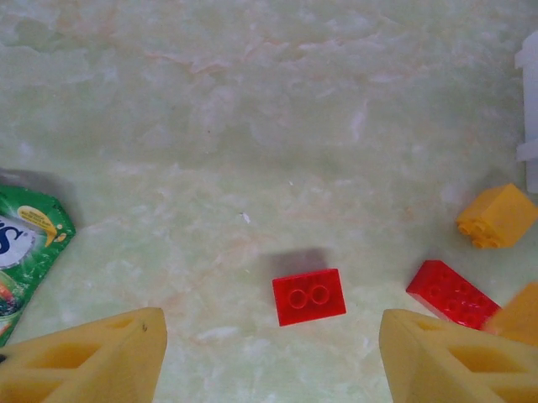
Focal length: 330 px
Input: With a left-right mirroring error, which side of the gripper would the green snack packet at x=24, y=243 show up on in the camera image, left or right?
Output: Right
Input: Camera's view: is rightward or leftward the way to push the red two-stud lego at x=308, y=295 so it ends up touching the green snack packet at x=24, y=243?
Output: Leftward
